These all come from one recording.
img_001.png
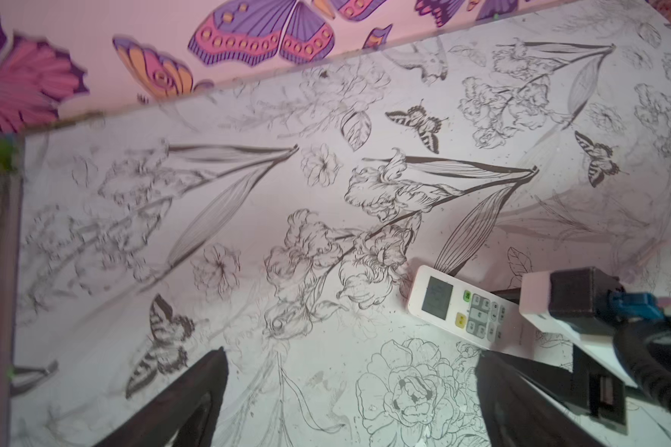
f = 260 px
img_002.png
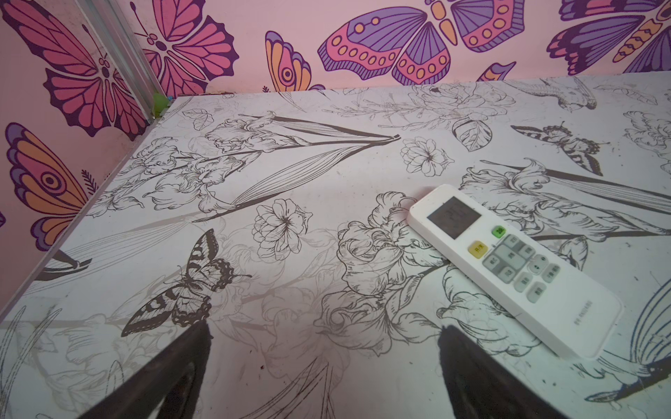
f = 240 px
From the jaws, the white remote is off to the right as seen in the photo.
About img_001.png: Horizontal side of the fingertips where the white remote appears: right
